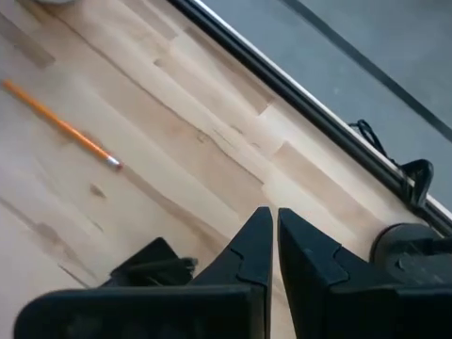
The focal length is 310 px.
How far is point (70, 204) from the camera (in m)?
0.357
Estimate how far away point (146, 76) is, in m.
0.429
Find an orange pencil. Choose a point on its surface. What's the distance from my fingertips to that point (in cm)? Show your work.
Where the fingertips would meet: pixel (281, 220), depth ≈ 10.9 cm
Orange pencil: pixel (39, 107), depth ≈ 37.8 cm
Forward = object depth - fingertip depth = 37.8 - 10.9 = 26.9 cm
Right of the fingertips ≈ -27.6 cm
Down from the fingertips ≈ -9.3 cm
Distance = √(forward² + right² + down²) = √(26.9² + (-27.6)² + (-9.3)²) = 39.6 cm
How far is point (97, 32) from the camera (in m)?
0.430
